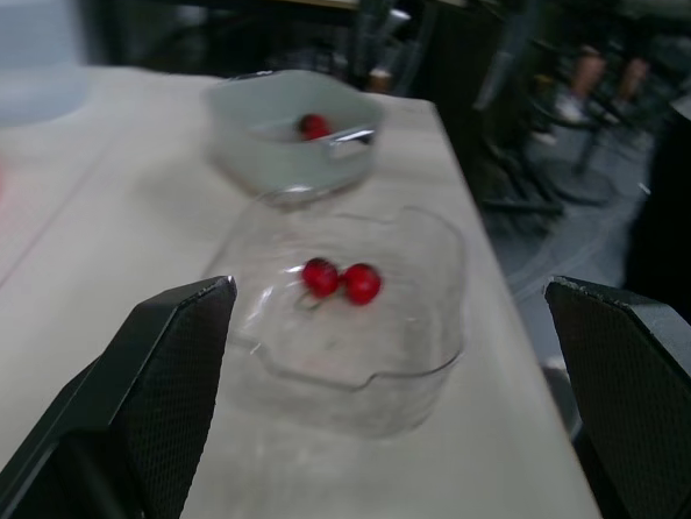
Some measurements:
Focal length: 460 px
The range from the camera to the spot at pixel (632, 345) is 7 cm.
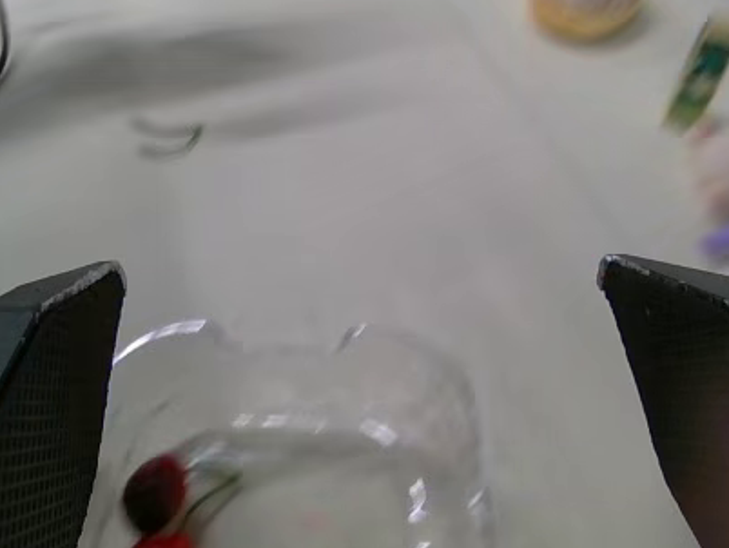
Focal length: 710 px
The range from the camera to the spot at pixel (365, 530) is 32 cm.
